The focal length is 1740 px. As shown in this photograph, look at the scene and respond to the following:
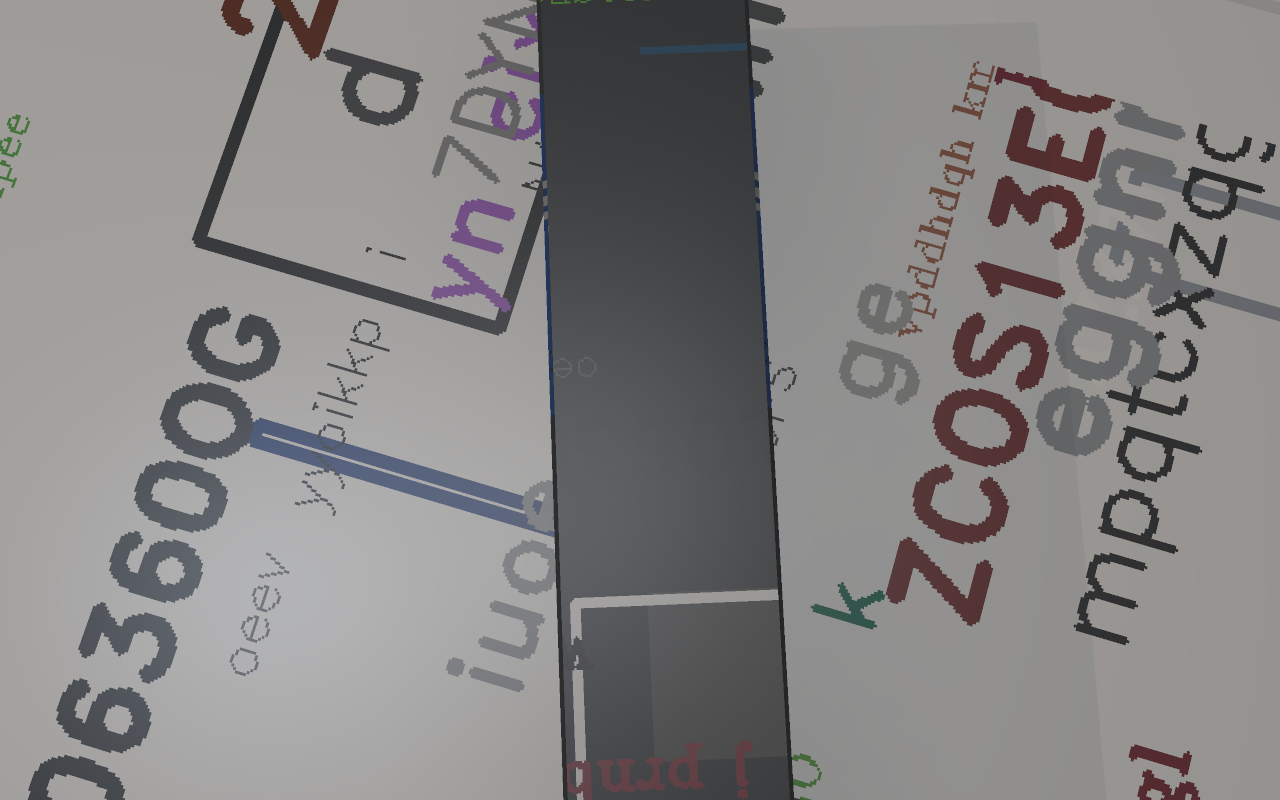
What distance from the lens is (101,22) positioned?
36.6 cm

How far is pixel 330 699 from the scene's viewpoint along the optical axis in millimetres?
341

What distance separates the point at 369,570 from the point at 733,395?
8.7 centimetres

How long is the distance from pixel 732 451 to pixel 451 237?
8.7cm

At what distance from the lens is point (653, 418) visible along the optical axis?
1.007ft

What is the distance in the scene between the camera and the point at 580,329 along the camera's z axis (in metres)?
0.310

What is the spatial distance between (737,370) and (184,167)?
0.428ft

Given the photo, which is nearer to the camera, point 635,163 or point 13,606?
point 635,163

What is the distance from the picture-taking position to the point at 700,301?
1.020 feet

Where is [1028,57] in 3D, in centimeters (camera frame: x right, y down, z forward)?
(8.2, -7.2, 36.5)

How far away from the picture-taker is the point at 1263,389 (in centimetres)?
35.2

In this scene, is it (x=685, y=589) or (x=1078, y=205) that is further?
(x=1078, y=205)

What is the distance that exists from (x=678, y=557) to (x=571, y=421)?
0.100 feet

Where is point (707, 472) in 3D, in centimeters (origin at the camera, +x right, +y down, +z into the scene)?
(1.2, 1.3, 30.5)

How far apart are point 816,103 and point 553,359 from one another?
93 millimetres

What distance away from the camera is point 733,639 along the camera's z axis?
30.0 centimetres

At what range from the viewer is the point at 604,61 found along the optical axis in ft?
1.047

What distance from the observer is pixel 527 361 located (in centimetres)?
35.3

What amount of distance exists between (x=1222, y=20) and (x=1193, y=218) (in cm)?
4.4

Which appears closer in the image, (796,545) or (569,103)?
(569,103)

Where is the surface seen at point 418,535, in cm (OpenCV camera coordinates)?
(-4.4, 2.7, 34.7)
